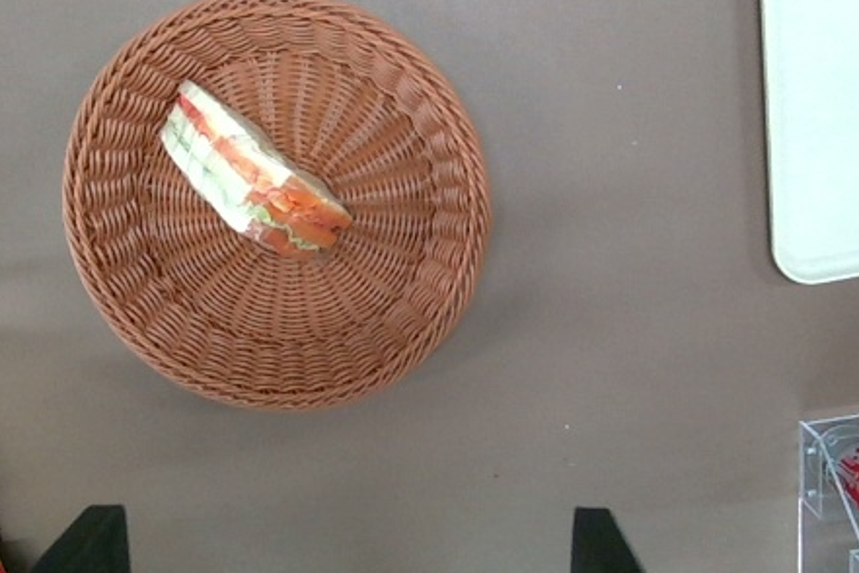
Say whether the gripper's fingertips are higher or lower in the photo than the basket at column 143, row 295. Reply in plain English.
The gripper's fingertips are lower in the photo.
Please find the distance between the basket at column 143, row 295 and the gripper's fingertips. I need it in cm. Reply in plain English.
The Euclidean distance from the gripper fingertips to the basket is 43.7 cm.
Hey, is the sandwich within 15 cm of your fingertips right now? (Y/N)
N.
